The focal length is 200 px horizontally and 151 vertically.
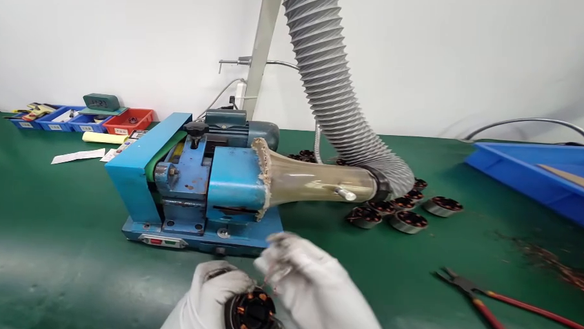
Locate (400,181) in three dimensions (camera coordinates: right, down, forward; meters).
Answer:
(0.141, 0.030, 0.403)

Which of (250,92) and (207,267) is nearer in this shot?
(207,267)

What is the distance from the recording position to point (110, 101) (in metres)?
0.564

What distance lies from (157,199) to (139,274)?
17.4 cm

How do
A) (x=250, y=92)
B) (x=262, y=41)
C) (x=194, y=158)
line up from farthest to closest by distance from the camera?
1. (x=250, y=92)
2. (x=262, y=41)
3. (x=194, y=158)

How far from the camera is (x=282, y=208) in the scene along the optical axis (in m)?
0.539

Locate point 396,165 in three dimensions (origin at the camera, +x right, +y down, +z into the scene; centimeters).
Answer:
(14.7, 0.0, 42.8)

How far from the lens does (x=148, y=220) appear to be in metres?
0.292

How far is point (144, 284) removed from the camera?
270 millimetres

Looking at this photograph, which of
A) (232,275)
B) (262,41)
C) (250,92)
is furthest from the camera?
(250,92)

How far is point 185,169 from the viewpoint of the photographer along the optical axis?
0.917 feet

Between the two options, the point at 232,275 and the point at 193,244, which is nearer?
the point at 232,275

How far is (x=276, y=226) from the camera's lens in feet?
1.280

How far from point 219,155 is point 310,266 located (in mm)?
207

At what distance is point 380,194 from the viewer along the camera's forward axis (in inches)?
15.50

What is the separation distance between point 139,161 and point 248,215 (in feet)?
0.611

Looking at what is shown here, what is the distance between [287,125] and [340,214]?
0.565m

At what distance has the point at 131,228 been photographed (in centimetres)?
27.8

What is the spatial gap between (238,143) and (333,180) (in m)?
0.213

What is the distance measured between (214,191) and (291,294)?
148 mm

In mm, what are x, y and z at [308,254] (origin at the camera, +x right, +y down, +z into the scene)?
(12, 112, 230)

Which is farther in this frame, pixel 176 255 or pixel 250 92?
pixel 250 92

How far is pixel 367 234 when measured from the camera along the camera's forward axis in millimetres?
540
